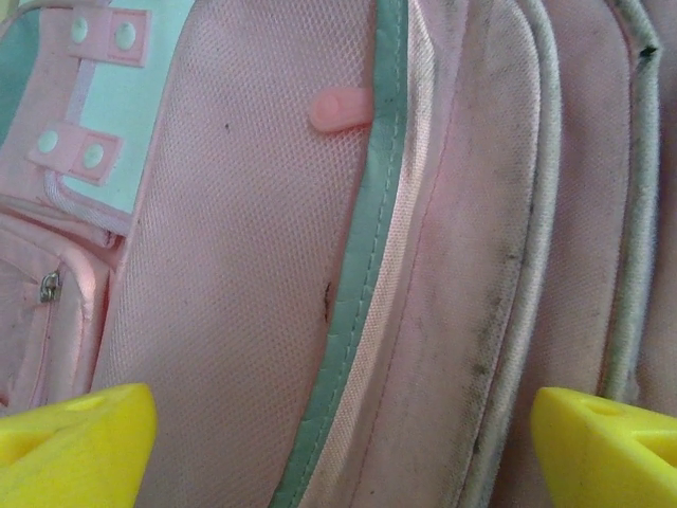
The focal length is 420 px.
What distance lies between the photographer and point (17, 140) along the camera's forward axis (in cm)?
23.4

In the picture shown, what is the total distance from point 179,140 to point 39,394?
146 mm

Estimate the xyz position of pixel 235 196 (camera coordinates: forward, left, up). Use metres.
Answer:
(0.143, 0.035, 0.021)

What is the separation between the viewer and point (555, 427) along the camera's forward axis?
0.09 m

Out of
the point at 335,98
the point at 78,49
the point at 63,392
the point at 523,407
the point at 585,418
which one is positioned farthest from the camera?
the point at 78,49

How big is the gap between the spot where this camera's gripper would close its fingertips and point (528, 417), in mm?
48

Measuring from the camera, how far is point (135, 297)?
6.20 inches

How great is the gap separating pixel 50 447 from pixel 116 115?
0.566ft

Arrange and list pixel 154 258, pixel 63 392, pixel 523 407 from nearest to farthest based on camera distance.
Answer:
pixel 523 407
pixel 154 258
pixel 63 392

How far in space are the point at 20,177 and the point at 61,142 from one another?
0.138 feet

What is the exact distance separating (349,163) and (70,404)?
91 mm

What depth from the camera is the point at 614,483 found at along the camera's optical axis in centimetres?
6.9

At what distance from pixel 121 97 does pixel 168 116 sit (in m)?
0.06

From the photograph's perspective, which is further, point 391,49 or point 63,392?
point 63,392

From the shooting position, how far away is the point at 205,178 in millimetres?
149

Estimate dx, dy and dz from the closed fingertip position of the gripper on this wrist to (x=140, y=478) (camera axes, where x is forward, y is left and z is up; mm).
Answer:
(-4, 44, -14)

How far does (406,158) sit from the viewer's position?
113 mm

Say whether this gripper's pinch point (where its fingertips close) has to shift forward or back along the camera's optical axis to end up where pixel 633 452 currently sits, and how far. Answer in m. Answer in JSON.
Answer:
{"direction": "back", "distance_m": 0.029}

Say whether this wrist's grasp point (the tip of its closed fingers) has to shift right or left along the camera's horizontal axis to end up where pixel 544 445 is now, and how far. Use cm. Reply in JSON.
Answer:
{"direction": "right", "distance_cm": 4.4}

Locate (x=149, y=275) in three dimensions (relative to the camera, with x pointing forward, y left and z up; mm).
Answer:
(156, 70, -7)

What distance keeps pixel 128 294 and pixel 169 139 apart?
6.1cm

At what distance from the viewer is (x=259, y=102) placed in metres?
0.14

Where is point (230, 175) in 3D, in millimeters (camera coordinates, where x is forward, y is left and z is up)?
(145, 37, 28)

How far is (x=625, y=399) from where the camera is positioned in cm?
9.4

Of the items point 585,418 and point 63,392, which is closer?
point 585,418

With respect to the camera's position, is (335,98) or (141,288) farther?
(141,288)

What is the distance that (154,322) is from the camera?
0.15m
